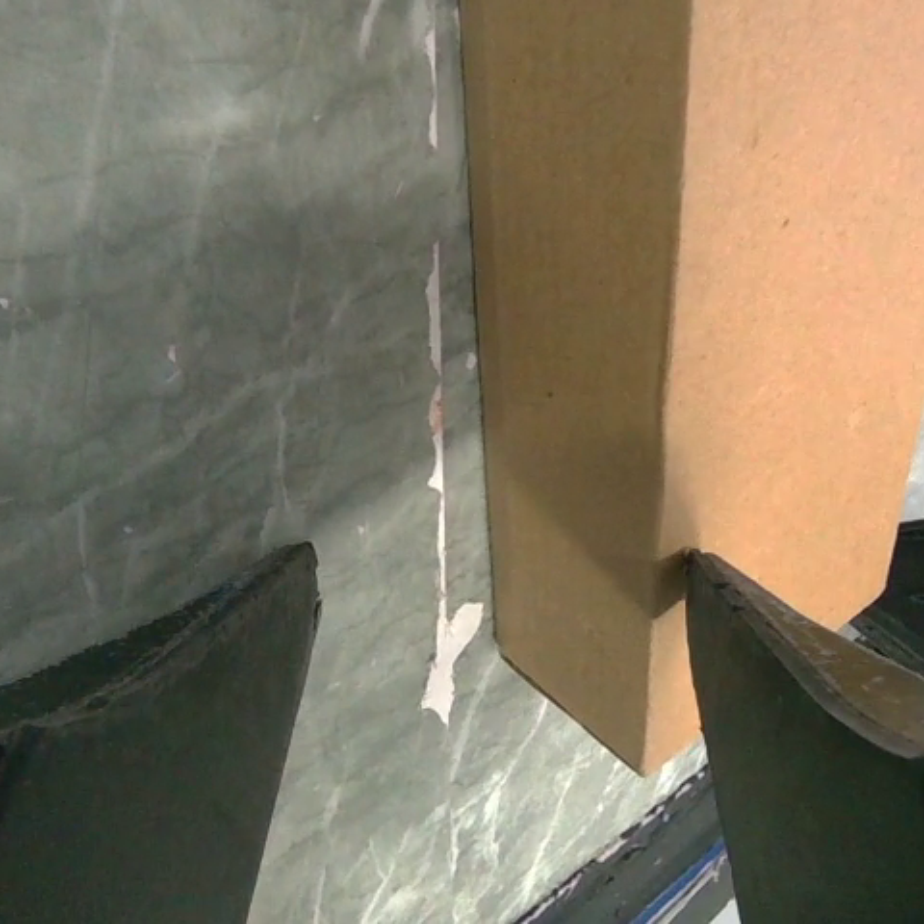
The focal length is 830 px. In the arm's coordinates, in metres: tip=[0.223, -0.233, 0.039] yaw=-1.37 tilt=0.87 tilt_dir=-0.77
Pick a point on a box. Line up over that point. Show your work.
Box: pixel (718, 289)
Spot straight below the gripper: (404, 510)
Gap right in the image ≈ 0.022 m
Gap up in the image ≈ 0.051 m
Image right, in the arm's axes = (cos(yaw), sin(yaw)) = (cos(-1.37), sin(-1.37)) = (0.199, -0.980)
Image up, in the arm's axes = (-sin(yaw), cos(yaw)) = (0.980, 0.199)
Move = gap right * image right + gap up * image up = 0.022 * (0.199, -0.980) + 0.051 * (0.980, 0.199) = (0.054, -0.011) m
Goal = tip + move = (0.223, -0.233) + (0.054, -0.011) = (0.277, -0.244) m
Length of the move = sqrt(0.054^2 + (-0.011)^2) = 0.055 m
Lined up before the move (within 0.02 m)? 0.055 >= 0.02, so no
